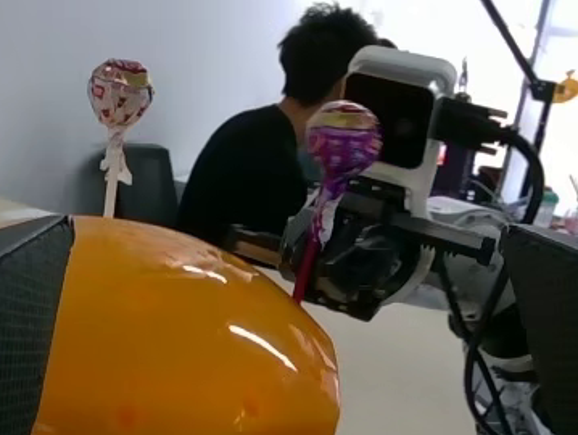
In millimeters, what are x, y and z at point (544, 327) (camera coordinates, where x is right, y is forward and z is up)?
(36, 92, -15)

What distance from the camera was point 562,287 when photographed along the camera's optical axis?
0.287ft

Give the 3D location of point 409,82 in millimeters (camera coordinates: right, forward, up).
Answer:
(52, 279, 58)

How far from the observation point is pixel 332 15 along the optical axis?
117.0cm

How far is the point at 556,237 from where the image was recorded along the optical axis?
0.307ft

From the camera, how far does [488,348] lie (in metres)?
0.398

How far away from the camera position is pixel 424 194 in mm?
298

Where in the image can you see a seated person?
(260, 161)

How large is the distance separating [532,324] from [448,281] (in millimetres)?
258

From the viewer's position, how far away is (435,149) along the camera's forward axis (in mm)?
287

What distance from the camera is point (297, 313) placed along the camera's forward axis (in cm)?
22.7

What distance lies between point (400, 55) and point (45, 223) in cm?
23.4

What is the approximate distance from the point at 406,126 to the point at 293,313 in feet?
0.353

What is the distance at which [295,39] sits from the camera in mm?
1174
